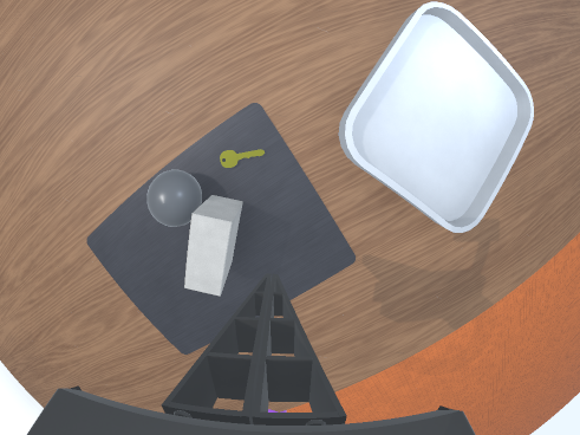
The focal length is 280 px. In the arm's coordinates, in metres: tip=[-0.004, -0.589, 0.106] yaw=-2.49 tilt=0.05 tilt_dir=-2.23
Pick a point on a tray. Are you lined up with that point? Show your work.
Tray: pixel (440, 118)
Spot straight below the gripper: (274, 216)
Gap right in the image ≈ 0.185 m
Gap up in the image ≈ 0.121 m
Image right, in the arm's axes = (cos(yaw), sin(yaw)) = (cos(-2.49), sin(-2.49)) = (-0.795, -0.606)
Image up, in the arm's axes = (-sin(yaw), cos(yaw)) = (0.606, -0.795)
Move = gap right × image right + gap up × image up = 0.185 × (-0.795, -0.606) + 0.121 × (0.606, -0.795) = (-0.074, -0.208) m
New position = tip + move = (-0.004, -0.589) + (-0.074, -0.208) = (-0.078, -0.797) m
Distance to move = √((-0.074)² + (-0.208)²) = 0.221 m
Lined up (within 0.02 m)? 0.221 ≥ 0.02, so no
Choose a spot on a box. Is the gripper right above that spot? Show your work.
Box: pixel (212, 244)
Spot straight below the gripper: (274, 216)
Gap right in the image ≈ -0.051 m
Gap up in the image ≈ -0.003 m
Image right, in the arm's axes = (cos(yaw), sin(yaw)) = (cos(-2.49), sin(-2.49)) = (-0.795, -0.606)
Image up, in the arm's axes = (-sin(yaw), cos(yaw)) = (0.606, -0.795)
Move = gap right × image right + gap up × image up = -0.051 × (-0.795, -0.606) + (-0.003) × (0.606, -0.795) = (0.039, 0.033) m
New position = tip + move = (-0.004, -0.589) + (0.039, 0.033) = (0.035, -0.556) m
Distance to move = √(0.039² + 0.033²) = 0.051 m
Lined up (within 0.02 m)? 0.051 ≥ 0.02, so no
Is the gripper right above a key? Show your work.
Key: pixel (235, 157)
Spot straight below the gripper: (274, 216)
Gap right in the image ≈ -0.040 m
Gap up in the image ≈ 0.063 m
Image right, in the arm's axes = (cos(yaw), sin(yaw)) = (cos(-2.49), sin(-2.49)) = (-0.795, -0.606)
Image up, in the arm's axes = (-sin(yaw), cos(yaw)) = (0.606, -0.795)
Move = gap right × image right + gap up × image up = -0.040 × (-0.795, -0.606) + 0.063 × (0.606, -0.795) = (0.070, -0.026) m
New position = tip + move = (-0.004, -0.589) + (0.070, -0.026) = (0.066, -0.615) m
Distance to move = √(0.070² + (-0.026)²) = 0.075 m
Lined up (within 0.02 m)? 0.075 ≥ 0.02, so no
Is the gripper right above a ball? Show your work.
Ball: pixel (174, 197)
Spot straight below the gripper: (274, 216)
Gap right in the image ≈ -0.090 m
Gap up in the image ≈ 0.032 m
Image right, in the arm's axes = (cos(yaw), sin(yaw)) = (cos(-2.49), sin(-2.49)) = (-0.795, -0.606)
Image up, in the arm's axes = (-sin(yaw), cos(yaw)) = (0.606, -0.795)
Move = gap right × image right + gap up × image up = -0.090 × (-0.795, -0.606) + 0.032 × (0.606, -0.795) = (0.091, 0.029) m
New position = tip + move = (-0.004, -0.589) + (0.091, 0.029) = (0.087, -0.560) m
Distance to move = √(0.091² + 0.029²) = 0.096 m
Lined up (within 0.02 m)? 0.096 ≥ 0.02, so no
